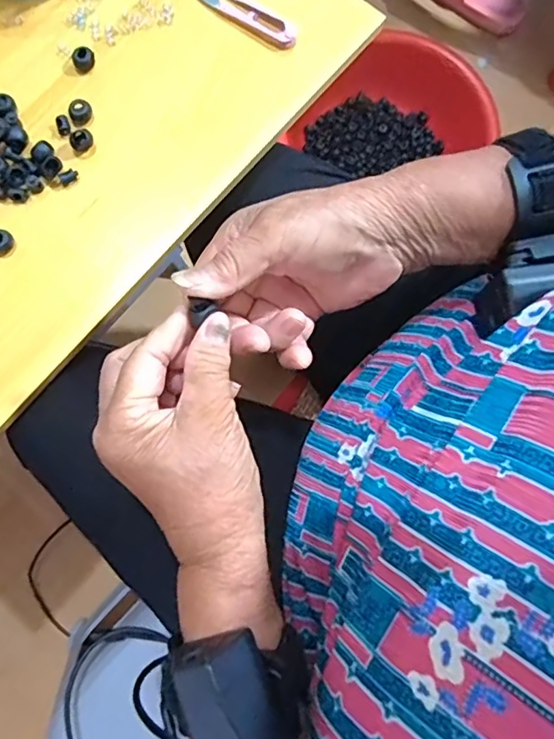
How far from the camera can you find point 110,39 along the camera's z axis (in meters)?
0.41

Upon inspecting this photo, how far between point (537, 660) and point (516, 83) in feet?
3.60

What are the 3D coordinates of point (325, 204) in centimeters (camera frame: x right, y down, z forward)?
(2.3, -8.2, 26.6)

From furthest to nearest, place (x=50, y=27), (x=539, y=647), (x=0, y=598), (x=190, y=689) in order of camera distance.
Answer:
1. (x=0, y=598)
2. (x=50, y=27)
3. (x=190, y=689)
4. (x=539, y=647)

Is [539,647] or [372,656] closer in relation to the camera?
[539,647]

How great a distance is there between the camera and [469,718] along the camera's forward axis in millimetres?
182

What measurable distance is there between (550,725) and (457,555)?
0.05 m

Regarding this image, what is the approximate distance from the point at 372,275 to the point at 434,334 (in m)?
0.06

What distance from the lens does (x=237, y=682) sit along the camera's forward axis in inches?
8.09

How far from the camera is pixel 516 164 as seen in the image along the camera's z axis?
26.8cm

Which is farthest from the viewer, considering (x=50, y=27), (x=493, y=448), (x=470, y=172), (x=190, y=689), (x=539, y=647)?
(x=50, y=27)

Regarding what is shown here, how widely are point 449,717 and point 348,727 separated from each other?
0.141 ft

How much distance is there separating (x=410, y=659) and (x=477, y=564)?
41mm

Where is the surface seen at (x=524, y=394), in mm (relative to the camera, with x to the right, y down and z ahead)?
(96, 9, 227)

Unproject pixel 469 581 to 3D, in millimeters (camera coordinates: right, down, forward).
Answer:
(66, 73, 201)

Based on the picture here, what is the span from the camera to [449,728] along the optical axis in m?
0.18

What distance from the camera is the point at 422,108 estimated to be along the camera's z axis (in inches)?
37.04

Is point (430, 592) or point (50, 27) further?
point (50, 27)

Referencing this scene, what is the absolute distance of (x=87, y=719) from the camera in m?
0.53

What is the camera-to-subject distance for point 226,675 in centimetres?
20.4

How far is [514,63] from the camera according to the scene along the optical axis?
3.451ft

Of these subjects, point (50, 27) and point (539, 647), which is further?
point (50, 27)

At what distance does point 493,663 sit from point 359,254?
7.14 inches
